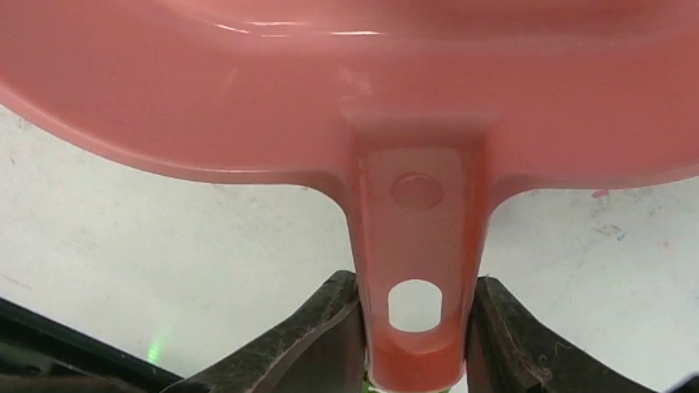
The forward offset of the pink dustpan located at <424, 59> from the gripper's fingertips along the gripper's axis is 0.5 in.
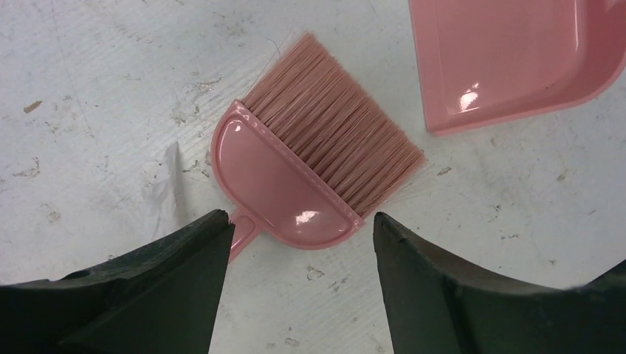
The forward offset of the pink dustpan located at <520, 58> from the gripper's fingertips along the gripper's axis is 5.1 in.
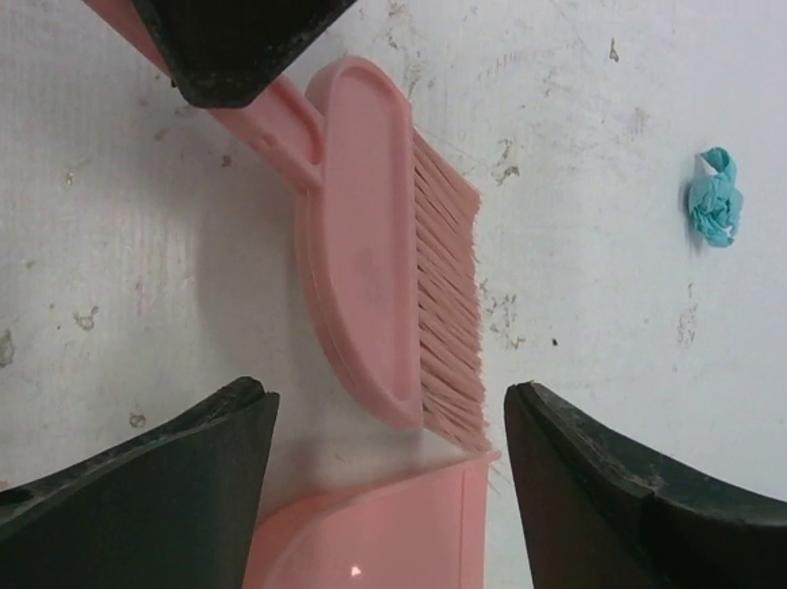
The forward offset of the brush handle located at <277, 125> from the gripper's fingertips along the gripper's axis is 1.5 in.
